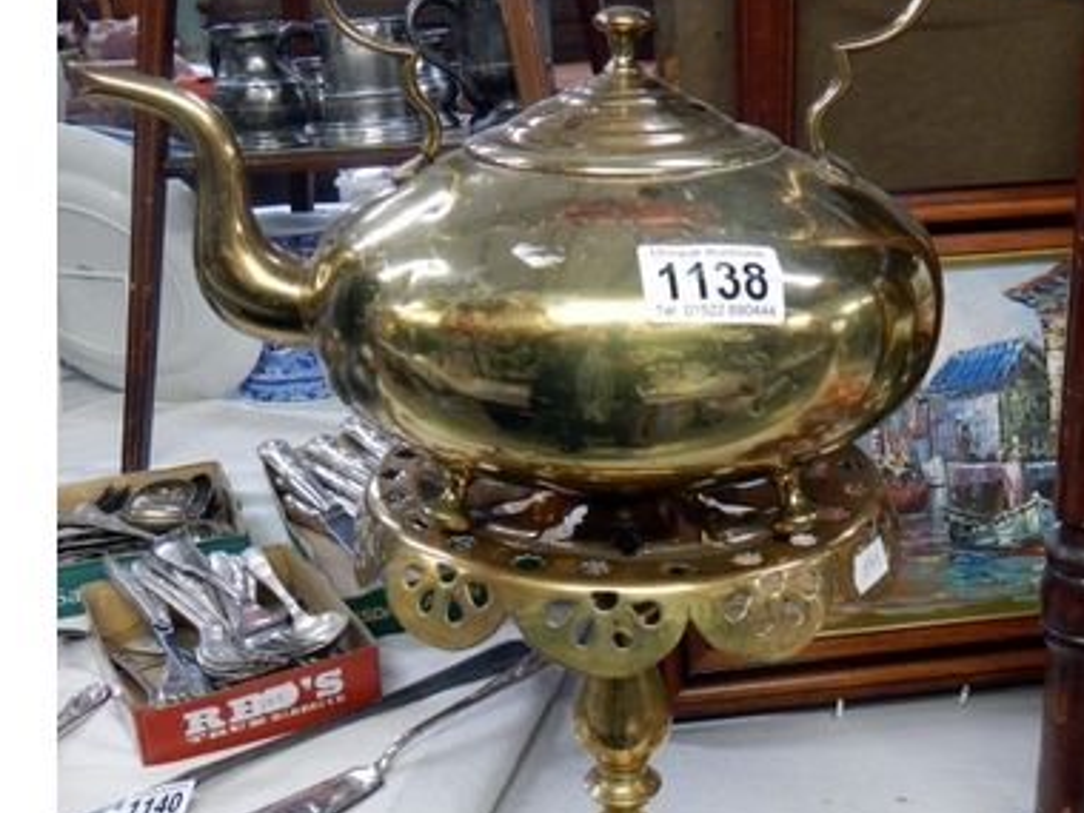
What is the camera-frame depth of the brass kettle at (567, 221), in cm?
48.6
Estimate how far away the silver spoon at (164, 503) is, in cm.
118.8
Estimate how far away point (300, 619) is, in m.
0.982
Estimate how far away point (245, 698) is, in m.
0.930
